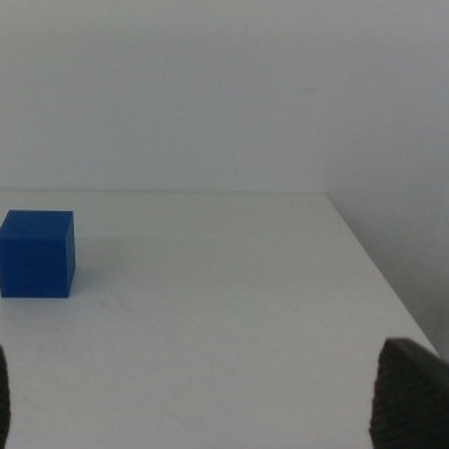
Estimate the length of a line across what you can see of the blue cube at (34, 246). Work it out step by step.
True span ≈ 6.7 cm
Endpoints: (34, 211), (34, 297)
Span in pixels = 297 − 211 = 86 px
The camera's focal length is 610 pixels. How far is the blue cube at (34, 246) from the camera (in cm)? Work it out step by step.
Distance = focal length × true span / span in pixels = 610 × 6.7 / 86 = 47.5 cm
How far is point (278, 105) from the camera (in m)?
0.637
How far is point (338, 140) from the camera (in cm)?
65.6
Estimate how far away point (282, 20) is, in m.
0.600
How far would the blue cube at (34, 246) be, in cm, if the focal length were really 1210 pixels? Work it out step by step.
Distance = focal length × true span / span in pixels = 1210 × 6.7 / 86 = 94.3 cm
